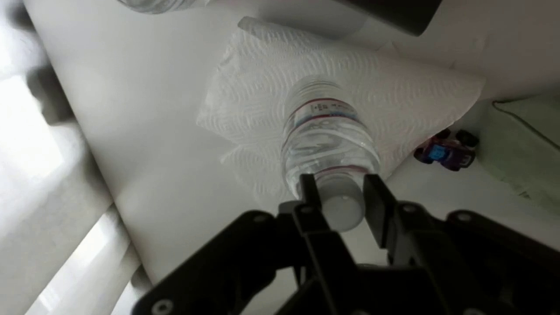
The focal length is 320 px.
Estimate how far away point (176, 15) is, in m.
0.378
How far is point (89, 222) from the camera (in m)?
0.448
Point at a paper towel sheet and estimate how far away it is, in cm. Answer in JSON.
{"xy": [413, 96], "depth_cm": 38.8}
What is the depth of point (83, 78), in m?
0.417
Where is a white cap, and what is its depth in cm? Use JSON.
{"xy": [341, 196], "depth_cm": 15.9}
